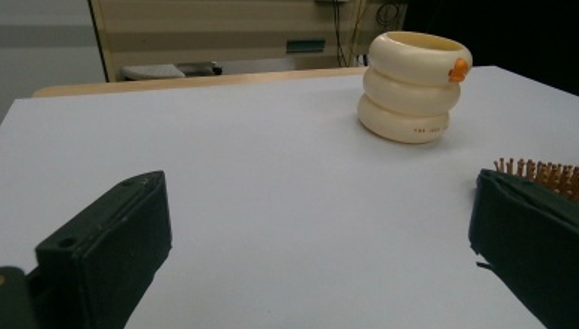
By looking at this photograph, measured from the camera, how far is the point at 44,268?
0.06 m

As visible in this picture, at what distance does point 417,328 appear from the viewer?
17.8cm

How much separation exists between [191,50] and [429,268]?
141.4 cm

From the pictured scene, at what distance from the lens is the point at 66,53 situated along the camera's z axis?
46.45 inches

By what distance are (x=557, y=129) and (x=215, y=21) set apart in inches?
50.47

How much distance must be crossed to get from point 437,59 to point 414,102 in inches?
1.73

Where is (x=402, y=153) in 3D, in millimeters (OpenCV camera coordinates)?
(117, -11, 337)

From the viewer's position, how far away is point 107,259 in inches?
2.46

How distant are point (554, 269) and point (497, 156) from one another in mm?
331

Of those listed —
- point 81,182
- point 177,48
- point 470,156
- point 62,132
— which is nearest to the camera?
point 81,182

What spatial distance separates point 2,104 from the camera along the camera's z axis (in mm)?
1182

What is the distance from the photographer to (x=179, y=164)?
282mm

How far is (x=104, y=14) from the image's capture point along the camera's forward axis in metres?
1.19

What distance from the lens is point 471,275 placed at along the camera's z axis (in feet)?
0.70

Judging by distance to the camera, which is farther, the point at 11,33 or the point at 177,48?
the point at 177,48

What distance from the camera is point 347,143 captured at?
1.130ft

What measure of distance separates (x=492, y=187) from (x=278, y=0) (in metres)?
1.52

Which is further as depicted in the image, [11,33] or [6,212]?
[11,33]

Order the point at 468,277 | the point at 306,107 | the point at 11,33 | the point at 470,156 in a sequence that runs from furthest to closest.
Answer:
the point at 11,33
the point at 306,107
the point at 470,156
the point at 468,277

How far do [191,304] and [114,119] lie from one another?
24.4 centimetres

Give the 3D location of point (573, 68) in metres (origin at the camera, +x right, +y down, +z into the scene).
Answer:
(1.049, -0.355, 1.211)

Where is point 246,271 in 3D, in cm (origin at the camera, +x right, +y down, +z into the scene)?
(-2.6, 6.5, 19.7)

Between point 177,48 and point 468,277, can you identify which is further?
point 177,48
